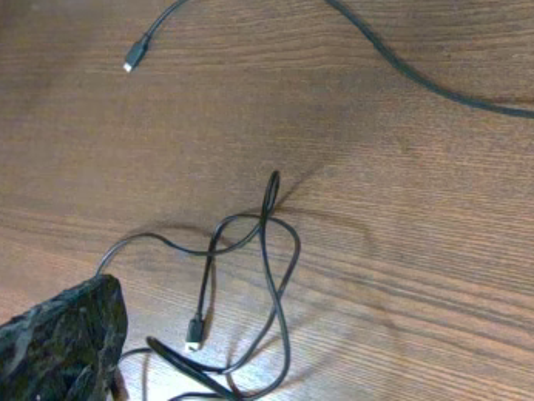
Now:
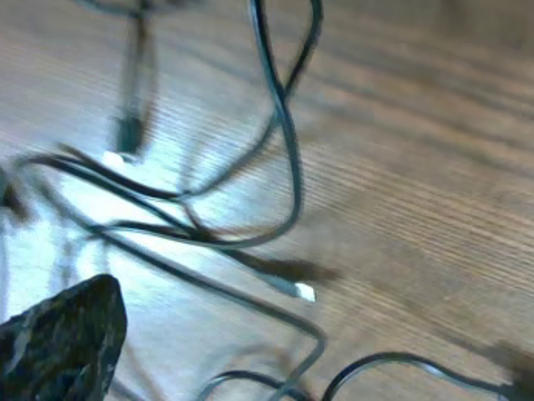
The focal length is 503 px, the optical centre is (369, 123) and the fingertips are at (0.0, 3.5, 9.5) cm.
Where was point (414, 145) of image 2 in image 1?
[356, 321]
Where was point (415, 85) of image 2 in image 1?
[355, 285]
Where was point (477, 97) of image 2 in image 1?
[385, 289]
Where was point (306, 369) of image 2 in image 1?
out of view
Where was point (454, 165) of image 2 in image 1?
[378, 331]
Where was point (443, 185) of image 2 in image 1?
[373, 344]
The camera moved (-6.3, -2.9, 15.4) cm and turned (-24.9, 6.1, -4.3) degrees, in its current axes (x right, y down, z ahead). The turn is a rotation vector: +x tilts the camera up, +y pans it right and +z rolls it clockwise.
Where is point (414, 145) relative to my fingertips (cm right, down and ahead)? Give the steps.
Match in image 1: (356, 321)
Lens distortion: small
Without the rotation = (356, 321) rotated by (24.9, -6.1, 4.3) degrees = (298, 90)
Disparity in x = 298 - 414 = -116 px
Pixels from centre = 298 - 369 = -71 px
Depth = (focal length * move right - pixels from centre * move ahead) / disparity = (503 * (-6.3) - (-71) * 15.4) / (-116) = (-3168.9 - (-1093.4)) / (-116) = -2075.5 / (-116) = 17.9 cm
Right of the camera = (x - centre x) * depth / focal length = (414 - 369) * 17.9 / 503 = 1.6 cm
Down from the camera = (y - centre y) * depth / focal length = (145 - 123) * 17.9 / 503 = 0.8 cm
From the fingertips = (right, down, depth) - fingertips = (1.6, 0.8, 17.9) - (0.0, 3.5, 9.5) = (1.6, -2.7, 8.4) cm
Between the fingers? no
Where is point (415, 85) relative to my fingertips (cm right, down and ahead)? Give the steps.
Match in image 1: (355, 285)
Lens distortion: small
Without the rotation = (355, 285) rotated by (24.9, -6.1, 4.3) degrees = (298, 58)
Disparity in x = 298 - 415 = -117 px
Pixels from centre = 298 - 369 = -71 px
Depth = (focal length * move right - pixels from centre * move ahead) / disparity = (503 * (-6.3) - (-71) * 15.4) / (-117) = (-3168.9 - (-1093.4)) / (-117) = -2075.5 / (-117) = 17.7 cm
Right of the camera = (x - centre x) * depth / focal length = (415 - 369) * 17.7 / 503 = 1.6 cm
Down from the camera = (y - centre y) * depth / focal length = (85 - 123) * 17.7 / 503 = -1.3 cm
From the fingertips = (right, down, depth) - fingertips = (1.6, -1.3, 17.7) - (0.0, 3.5, 9.5) = (1.6, -4.8, 8.2) cm
Between the fingers? no
